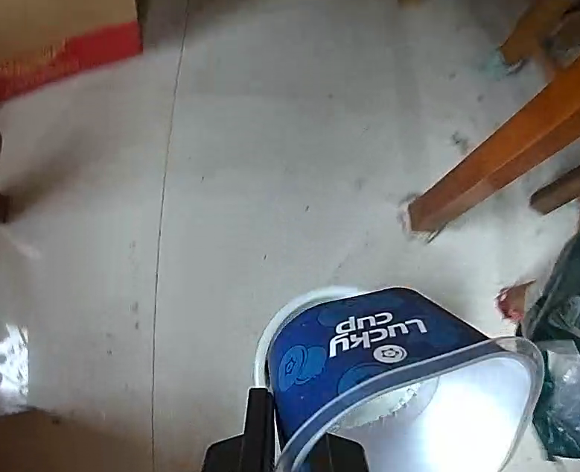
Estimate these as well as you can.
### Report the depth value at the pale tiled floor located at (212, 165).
around 65.5 centimeters

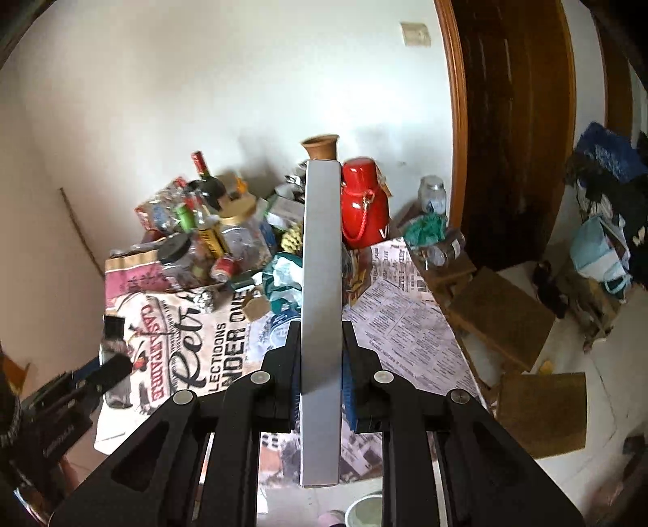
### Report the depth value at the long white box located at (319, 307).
around 9.1 centimeters

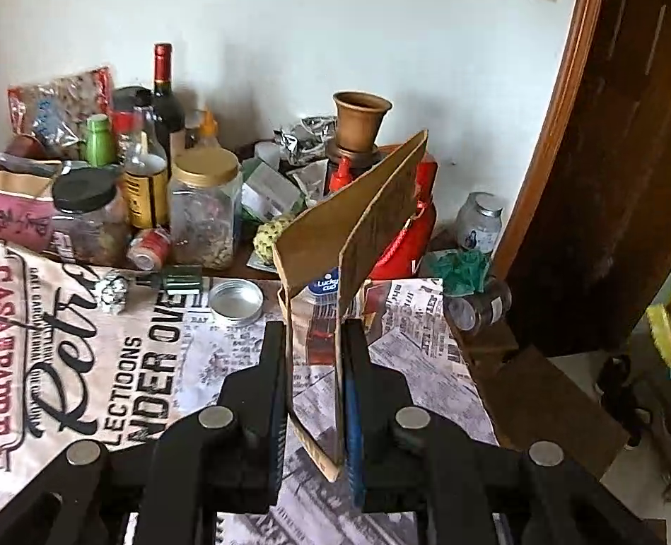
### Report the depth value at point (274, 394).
around 9.2 centimeters

